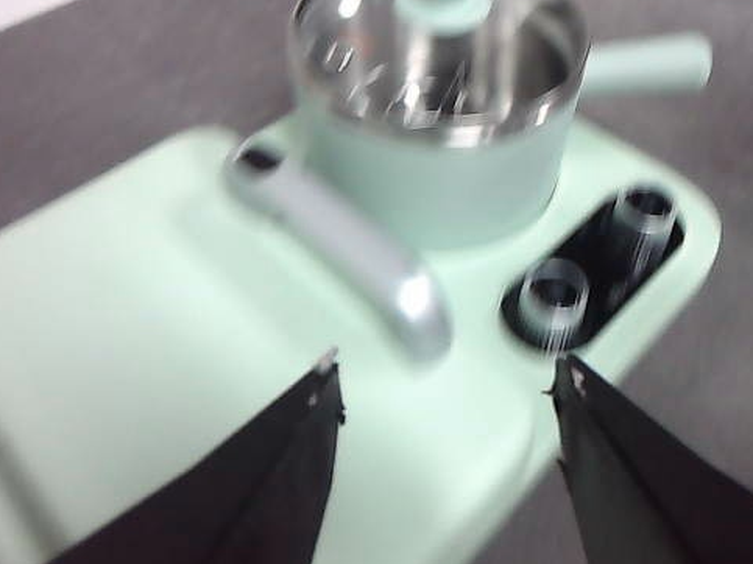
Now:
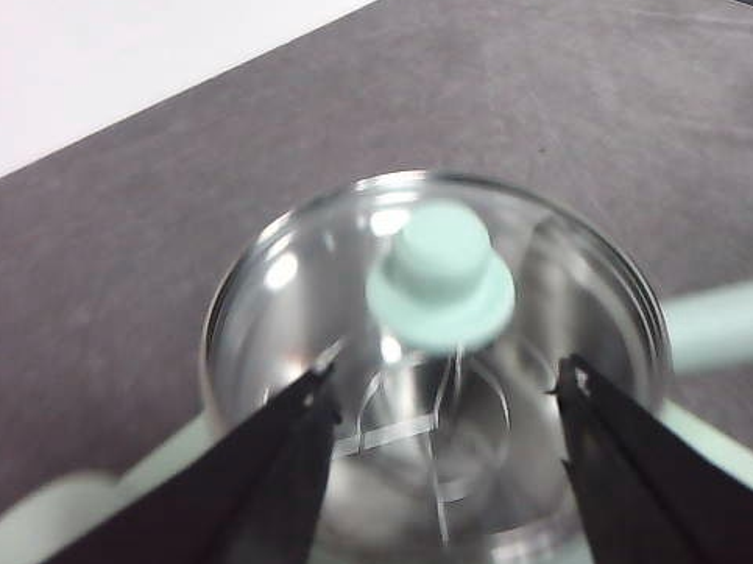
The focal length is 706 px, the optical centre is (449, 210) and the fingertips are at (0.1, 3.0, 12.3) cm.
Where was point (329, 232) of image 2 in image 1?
out of view
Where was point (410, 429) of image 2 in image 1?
[421, 113]
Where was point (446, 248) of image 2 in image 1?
out of view
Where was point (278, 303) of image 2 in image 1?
[346, 28]
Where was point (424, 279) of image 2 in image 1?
out of view
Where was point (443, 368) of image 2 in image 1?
[444, 93]
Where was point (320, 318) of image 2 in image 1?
[370, 49]
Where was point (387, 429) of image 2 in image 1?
[406, 114]
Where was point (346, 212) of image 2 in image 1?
out of view
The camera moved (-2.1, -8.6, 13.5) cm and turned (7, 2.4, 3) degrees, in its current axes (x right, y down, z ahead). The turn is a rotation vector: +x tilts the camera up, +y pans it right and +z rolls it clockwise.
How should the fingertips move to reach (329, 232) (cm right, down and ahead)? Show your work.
Same point in image 1: out of view, so can't triangulate
Estimated depth ≈ 29.4 cm
Right of the camera = (x - centre x) × depth / focal length = (329 - 449) × 29.4 / 706 = -5.0 cm
Down from the camera = (y - centre y) × depth / focal length = (232 - 210) × 29.4 / 706 = 0.9 cm
Offset = (right, down, depth) - fingertips = (-5.0, 0.9, 29.4) - (0.1, 3.0, 12.3) = (-5.1, -2.1, 17.1) cm
If I closed now, would that point be between the fingertips? no
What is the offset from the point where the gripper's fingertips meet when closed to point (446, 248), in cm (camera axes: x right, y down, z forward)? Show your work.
Same point in image 1: out of view, so can't triangulate
Estimated depth ≈ 21.9 cm
Right of the camera = (x - centre x) × depth / focal length = (446 - 449) × 21.9 / 706 = -0.1 cm
Down from the camera = (y - centre y) × depth / focal length = (248 - 210) × 21.9 / 706 = 1.2 cm
Offset = (right, down, depth) - fingertips = (-0.1, 1.2, 21.9) - (0.1, 3.0, 12.3) = (-0.2, -1.8, 9.6) cm
If I closed now, would that point be between the fingertips? no
